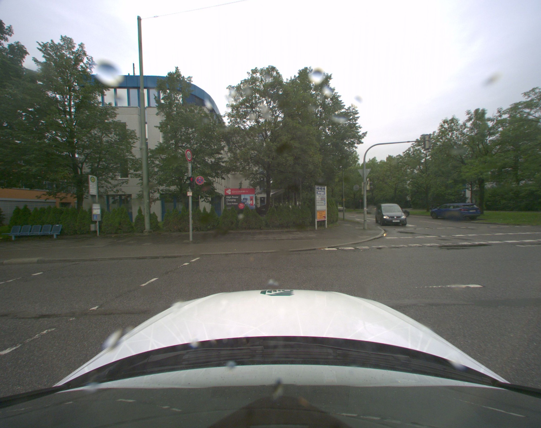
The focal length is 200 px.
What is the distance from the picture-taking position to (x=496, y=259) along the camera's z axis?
5670 mm

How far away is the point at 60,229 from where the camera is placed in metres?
11.9

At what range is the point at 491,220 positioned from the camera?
54.0 feet

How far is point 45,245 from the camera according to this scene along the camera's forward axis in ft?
32.7

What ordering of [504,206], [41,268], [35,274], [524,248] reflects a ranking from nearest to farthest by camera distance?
[35,274], [41,268], [524,248], [504,206]

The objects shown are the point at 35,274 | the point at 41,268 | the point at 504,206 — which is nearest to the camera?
the point at 35,274

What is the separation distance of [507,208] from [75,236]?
46125mm

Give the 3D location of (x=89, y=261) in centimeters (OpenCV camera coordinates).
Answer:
(-631, 166, 692)

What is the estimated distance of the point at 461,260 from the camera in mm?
5638

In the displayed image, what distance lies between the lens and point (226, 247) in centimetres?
850

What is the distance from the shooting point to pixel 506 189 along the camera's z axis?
1110 inches

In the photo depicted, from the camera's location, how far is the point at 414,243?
27.3ft

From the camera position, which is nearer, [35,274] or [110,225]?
[35,274]

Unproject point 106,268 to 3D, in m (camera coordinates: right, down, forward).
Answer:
(-5.00, 1.64, 6.03)

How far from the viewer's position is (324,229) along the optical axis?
12877 millimetres

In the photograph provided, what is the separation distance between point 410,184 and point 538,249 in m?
28.5

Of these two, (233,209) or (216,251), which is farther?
(233,209)

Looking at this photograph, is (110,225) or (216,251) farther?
(110,225)

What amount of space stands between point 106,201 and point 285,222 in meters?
19.4

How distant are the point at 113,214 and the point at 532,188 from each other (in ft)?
142

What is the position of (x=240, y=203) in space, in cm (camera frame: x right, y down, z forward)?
(-227, -63, 1364)

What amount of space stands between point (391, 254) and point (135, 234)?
1342 cm

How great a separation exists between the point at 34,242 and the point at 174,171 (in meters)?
8.01
